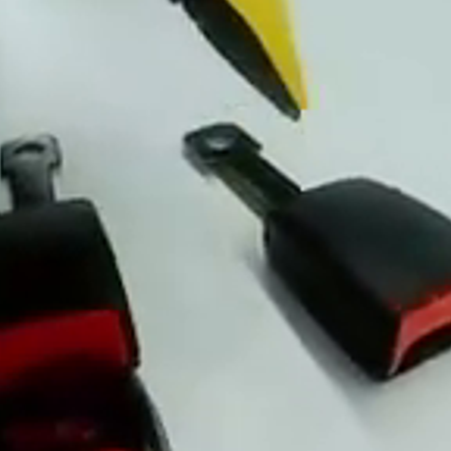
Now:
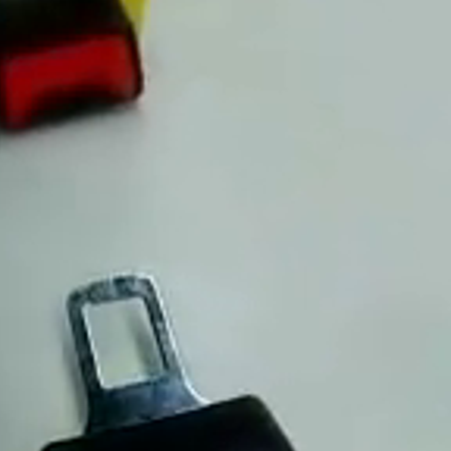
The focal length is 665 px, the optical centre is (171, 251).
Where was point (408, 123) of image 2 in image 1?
out of view
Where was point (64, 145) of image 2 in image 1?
[413, 405]
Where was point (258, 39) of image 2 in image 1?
out of view
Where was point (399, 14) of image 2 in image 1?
out of view
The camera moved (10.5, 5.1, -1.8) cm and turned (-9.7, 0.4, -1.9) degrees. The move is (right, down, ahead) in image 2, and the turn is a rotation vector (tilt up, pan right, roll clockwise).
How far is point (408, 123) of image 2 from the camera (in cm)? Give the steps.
Match in image 1: out of view, so can't triangulate
Depth ≈ 21.5 cm
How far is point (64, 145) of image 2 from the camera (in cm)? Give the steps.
Match in image 1: (413, 405)
Lens distortion: too large to triangulate
Depth ≈ 21.1 cm
